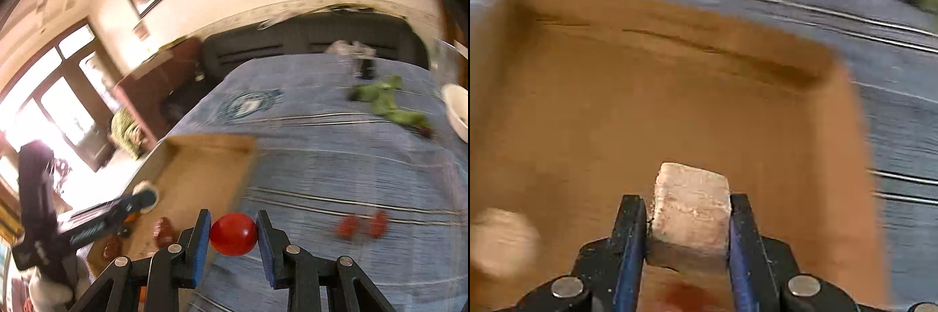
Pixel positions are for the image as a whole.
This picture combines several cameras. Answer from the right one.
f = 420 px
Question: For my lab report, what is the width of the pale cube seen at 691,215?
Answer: ~21 mm

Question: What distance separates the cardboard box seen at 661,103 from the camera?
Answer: ~228 mm

